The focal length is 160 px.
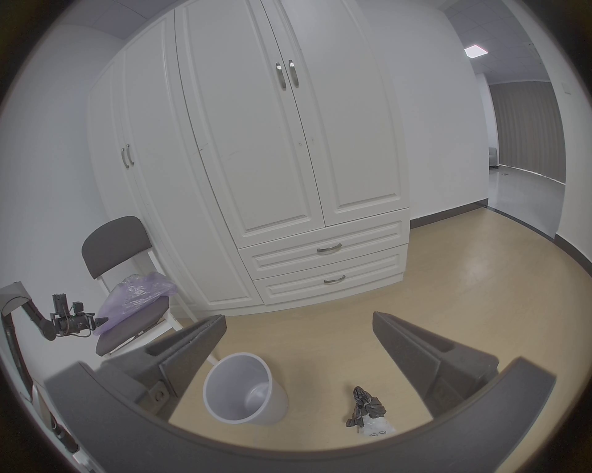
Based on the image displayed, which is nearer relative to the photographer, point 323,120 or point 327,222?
point 323,120

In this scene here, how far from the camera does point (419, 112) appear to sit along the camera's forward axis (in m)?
0.854

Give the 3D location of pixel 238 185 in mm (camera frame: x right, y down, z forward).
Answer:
(-219, -198, 577)

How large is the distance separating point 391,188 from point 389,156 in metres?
0.128

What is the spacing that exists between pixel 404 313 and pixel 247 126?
3.402ft

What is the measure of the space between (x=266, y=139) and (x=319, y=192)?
0.274 meters

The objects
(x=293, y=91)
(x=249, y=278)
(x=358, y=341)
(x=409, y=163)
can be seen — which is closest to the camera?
(x=293, y=91)

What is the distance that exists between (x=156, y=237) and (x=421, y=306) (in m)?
1.379

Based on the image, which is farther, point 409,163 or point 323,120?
point 409,163

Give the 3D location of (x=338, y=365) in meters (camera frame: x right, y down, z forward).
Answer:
(0.171, 0.514, 0.521)

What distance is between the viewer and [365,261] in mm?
728

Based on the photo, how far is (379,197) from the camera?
603 mm

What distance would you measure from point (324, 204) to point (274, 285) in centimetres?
46.4

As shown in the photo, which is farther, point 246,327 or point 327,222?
point 246,327

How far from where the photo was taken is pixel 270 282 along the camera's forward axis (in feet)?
2.535

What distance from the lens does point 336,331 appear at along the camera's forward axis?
670 mm

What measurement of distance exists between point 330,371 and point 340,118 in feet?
3.126

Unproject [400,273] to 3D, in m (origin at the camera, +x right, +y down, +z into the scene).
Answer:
(0.585, 0.204, 0.779)

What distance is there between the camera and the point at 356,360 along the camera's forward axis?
1.702 ft

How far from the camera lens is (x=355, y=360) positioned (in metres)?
0.520

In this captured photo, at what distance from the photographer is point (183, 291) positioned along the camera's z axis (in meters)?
0.813

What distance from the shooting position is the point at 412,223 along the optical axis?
1.231 meters

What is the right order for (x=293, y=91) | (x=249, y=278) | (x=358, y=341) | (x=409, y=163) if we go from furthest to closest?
(x=409, y=163)
(x=249, y=278)
(x=358, y=341)
(x=293, y=91)
